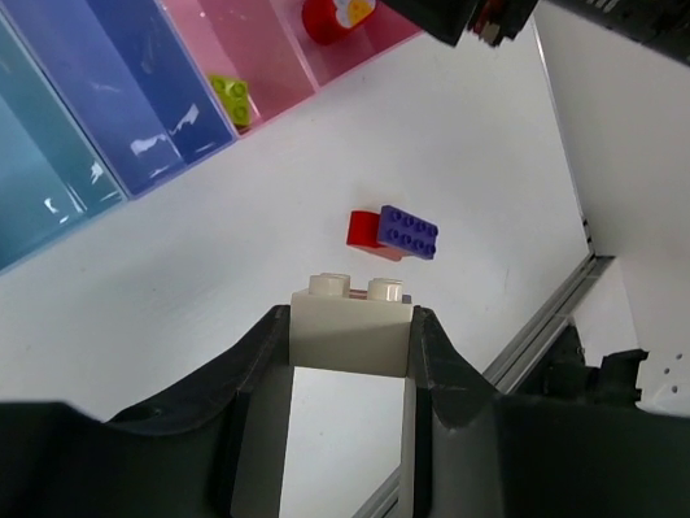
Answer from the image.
> pixel (344, 221) vs pixel (113, 8), which is further away
Format: JSON
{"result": "pixel (344, 221)"}
> What distance separates pixel (520, 177) from the camera? I need it in centimetres. Format: JSON
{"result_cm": 64.5}
> Is pixel (638, 117) farther from the camera than pixel (140, 90)? Format: JSON
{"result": true}
> Answer this for the image: pixel (448, 59) closer to the camera than pixel (680, 344)? Format: JSON
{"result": true}
> what's the real distance pixel (344, 221) to pixel (680, 344)
I need it in centimetres. Format: JSON
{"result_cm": 67.6}
> What is the distance between pixel (638, 117) and pixel (520, 177), measured point to point? I need it in centimetres. Format: JSON
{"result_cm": 22.0}
